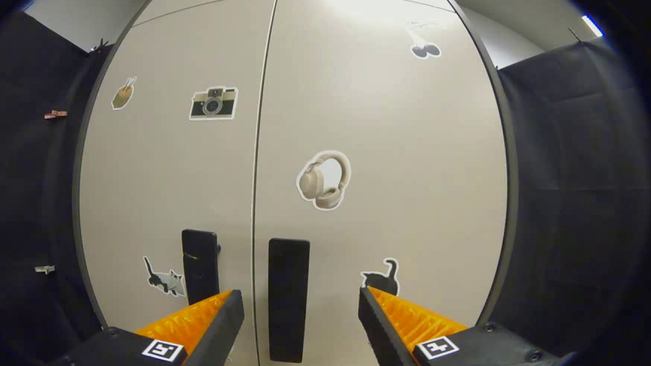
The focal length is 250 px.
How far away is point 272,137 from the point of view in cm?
19.9

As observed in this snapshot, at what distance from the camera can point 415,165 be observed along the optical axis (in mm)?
204

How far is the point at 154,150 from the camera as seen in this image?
195 millimetres

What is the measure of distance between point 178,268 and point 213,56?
0.26 m

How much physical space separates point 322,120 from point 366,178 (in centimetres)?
6.8

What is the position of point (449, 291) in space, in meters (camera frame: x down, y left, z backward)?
(0.122, -0.128, -0.194)

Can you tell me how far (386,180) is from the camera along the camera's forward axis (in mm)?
201

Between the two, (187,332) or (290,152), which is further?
(290,152)

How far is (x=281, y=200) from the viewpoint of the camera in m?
0.20

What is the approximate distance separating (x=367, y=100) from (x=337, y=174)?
8.4 centimetres

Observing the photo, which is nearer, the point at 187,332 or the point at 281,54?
the point at 187,332

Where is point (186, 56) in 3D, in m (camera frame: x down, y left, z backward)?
(-0.172, 0.158, -0.209)

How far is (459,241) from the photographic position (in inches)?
7.84

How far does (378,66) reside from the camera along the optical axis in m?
0.21

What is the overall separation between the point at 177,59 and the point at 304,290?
0.32m

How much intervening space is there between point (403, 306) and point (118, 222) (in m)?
0.28

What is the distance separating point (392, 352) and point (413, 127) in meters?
0.20

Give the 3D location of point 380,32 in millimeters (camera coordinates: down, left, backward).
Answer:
(-197, -69, -221)

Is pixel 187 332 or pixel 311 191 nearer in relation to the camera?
pixel 187 332

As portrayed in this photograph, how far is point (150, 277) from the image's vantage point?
0.18 meters

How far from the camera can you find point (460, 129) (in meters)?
0.21
